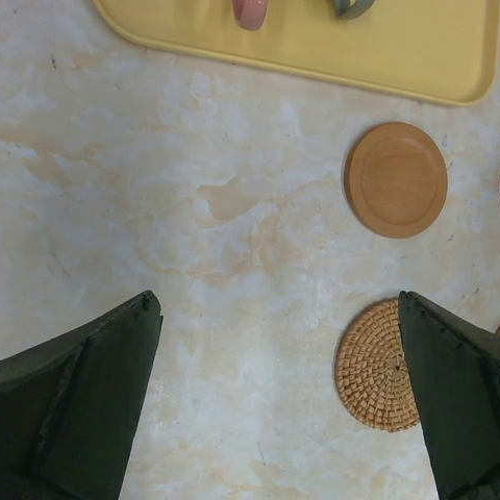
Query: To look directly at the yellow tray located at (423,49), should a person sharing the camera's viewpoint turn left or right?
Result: right
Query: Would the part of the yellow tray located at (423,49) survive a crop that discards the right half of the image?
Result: no
